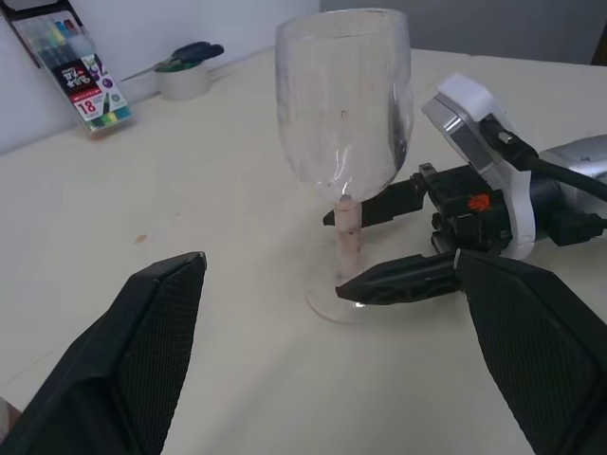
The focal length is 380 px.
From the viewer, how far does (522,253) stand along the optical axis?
208 mm

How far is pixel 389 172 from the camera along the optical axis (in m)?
0.191

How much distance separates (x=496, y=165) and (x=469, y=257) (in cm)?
11.6

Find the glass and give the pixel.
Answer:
(342, 104)

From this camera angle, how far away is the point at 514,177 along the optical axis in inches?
7.47

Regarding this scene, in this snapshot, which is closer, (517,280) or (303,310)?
(517,280)

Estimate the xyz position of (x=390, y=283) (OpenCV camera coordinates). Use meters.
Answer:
(0.046, 0.032, 0.208)

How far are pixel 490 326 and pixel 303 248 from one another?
0.791ft

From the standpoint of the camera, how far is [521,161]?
164mm

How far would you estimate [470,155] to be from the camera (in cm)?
19.1

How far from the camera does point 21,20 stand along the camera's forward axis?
0.536m

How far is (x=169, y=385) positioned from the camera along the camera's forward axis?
7.4cm

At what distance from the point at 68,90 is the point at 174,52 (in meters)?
0.221

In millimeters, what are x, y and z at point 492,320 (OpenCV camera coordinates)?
(42, 22, 85)

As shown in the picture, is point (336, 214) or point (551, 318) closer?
point (551, 318)

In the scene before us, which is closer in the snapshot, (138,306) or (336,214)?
(138,306)

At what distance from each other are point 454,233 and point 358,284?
65 millimetres

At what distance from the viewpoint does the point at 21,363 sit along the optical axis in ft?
0.882
